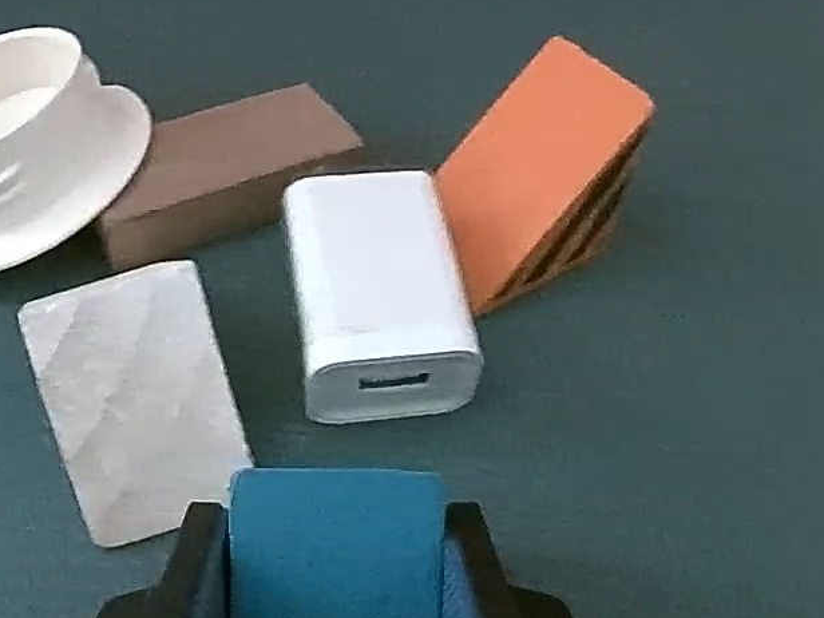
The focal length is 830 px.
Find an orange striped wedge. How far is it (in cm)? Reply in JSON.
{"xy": [545, 159], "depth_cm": 16.1}
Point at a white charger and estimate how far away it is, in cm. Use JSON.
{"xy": [377, 293], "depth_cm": 14.0}
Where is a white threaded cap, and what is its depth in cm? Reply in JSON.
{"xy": [2, 149], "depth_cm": 14.4}
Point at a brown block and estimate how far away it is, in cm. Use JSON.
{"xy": [233, 189], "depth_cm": 16.7}
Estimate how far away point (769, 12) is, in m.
0.281
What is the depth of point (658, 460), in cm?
14.6
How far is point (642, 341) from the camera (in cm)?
16.5
